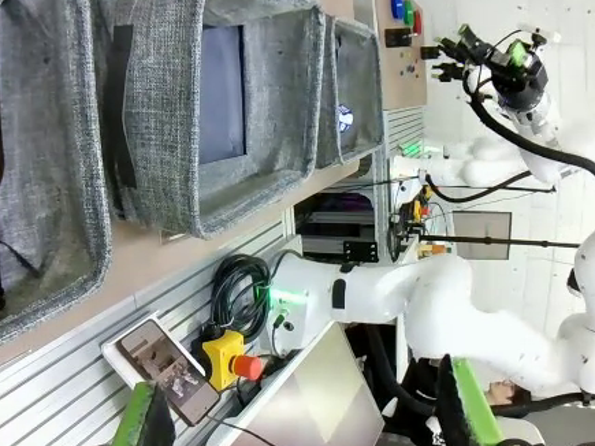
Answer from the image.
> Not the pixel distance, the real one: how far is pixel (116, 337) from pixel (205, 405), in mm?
149 millimeters
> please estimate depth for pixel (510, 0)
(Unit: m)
2.916 meters
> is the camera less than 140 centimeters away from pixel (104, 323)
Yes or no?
Yes
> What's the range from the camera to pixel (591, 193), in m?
2.970 meters
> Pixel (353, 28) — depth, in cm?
80.5 centimeters
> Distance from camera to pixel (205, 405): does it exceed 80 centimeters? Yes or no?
No
